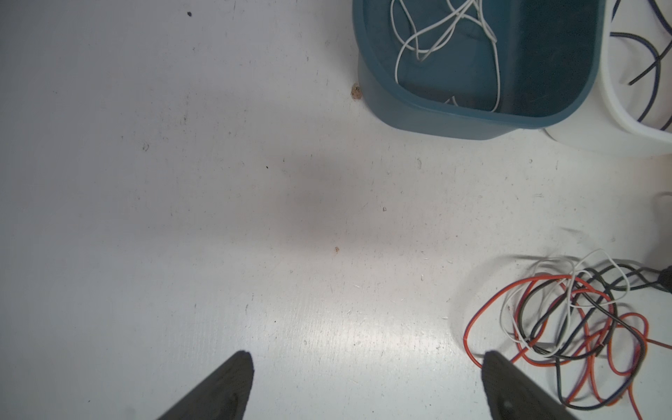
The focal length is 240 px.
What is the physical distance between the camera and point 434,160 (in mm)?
216

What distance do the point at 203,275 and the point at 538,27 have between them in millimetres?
339

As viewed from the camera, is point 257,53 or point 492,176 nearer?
point 257,53

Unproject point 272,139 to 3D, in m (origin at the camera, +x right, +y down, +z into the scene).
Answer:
(-0.070, -0.067, 0.189)

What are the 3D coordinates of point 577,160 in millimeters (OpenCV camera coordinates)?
(227, -67, 245)

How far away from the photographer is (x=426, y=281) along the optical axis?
0.215 m

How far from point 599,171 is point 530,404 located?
297 mm

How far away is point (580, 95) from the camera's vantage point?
0.161 metres

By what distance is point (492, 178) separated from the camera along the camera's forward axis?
0.228 metres

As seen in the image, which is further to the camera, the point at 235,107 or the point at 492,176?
the point at 492,176

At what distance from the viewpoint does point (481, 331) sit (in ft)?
0.739

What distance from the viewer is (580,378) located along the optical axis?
24.7cm

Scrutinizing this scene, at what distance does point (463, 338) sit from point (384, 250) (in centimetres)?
11.0

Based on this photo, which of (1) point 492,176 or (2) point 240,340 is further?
(1) point 492,176

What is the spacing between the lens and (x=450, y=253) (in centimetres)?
22.0

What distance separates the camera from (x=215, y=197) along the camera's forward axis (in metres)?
0.181

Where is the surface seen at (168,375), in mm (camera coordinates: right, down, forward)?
(-143, 103, 174)

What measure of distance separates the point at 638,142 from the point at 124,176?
38.1 cm

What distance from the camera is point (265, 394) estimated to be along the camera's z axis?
18.8 centimetres

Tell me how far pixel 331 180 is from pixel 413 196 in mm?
75

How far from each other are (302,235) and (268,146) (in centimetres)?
7.2
